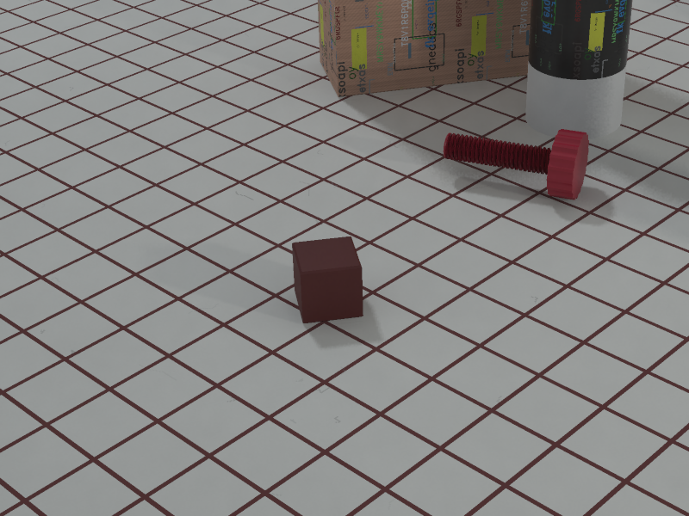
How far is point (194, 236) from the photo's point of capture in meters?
0.712

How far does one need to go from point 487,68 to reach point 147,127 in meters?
0.230

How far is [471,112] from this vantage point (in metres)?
0.837

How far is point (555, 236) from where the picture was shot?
702 millimetres

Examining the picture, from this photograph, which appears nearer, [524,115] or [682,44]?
[524,115]

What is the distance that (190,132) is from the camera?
823 mm

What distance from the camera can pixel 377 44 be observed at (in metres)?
0.848

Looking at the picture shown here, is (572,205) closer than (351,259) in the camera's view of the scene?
No

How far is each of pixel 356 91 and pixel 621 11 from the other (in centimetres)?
18.7

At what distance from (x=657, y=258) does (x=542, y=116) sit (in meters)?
0.157

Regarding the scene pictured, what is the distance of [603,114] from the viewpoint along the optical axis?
2.604ft

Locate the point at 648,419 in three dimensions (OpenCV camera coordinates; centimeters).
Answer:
(13.3, 7.1, 56.7)

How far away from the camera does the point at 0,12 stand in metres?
1.015

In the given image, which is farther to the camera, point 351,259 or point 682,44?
point 682,44

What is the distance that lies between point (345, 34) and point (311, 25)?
5.50 inches

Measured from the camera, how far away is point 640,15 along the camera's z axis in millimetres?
973

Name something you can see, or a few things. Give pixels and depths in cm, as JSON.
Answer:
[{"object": "cube", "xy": [327, 279], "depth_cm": 62.5}]

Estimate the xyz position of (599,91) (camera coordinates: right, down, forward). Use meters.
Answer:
(0.154, -0.101, 0.784)
